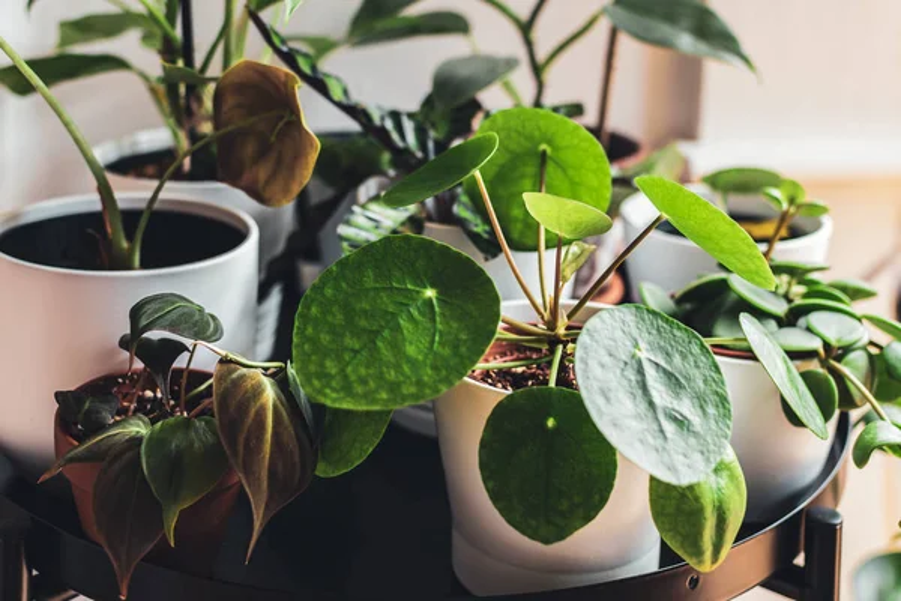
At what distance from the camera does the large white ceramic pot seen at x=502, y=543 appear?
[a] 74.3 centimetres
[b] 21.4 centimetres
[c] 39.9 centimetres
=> [a]
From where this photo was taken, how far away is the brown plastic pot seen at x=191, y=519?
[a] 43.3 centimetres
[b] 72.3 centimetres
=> [b]
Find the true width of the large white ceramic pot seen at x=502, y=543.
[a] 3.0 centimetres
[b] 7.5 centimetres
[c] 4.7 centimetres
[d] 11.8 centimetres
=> [d]
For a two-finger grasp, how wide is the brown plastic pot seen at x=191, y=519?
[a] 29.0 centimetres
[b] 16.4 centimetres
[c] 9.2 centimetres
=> [c]
